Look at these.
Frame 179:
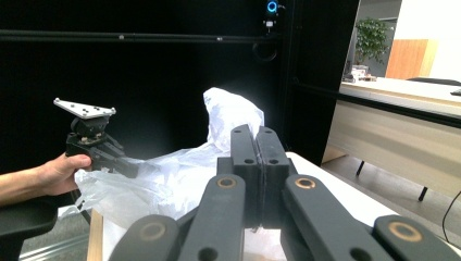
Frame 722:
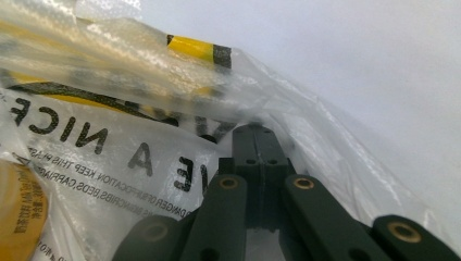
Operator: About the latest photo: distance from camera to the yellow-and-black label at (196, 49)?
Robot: 11.9 cm
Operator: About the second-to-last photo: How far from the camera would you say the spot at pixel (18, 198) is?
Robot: 43.4 cm
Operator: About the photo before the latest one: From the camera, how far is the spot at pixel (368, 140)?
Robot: 159.0 cm
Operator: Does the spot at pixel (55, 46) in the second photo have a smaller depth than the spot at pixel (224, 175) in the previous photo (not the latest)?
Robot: no
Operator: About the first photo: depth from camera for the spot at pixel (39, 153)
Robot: 101.7 cm
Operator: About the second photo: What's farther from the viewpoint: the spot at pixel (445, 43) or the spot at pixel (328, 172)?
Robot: the spot at pixel (445, 43)
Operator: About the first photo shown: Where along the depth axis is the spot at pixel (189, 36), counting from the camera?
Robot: 115.7 cm
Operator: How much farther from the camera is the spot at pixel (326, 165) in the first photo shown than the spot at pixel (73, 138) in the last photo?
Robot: 199.0 cm
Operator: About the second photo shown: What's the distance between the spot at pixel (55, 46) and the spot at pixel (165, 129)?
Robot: 7.1 cm
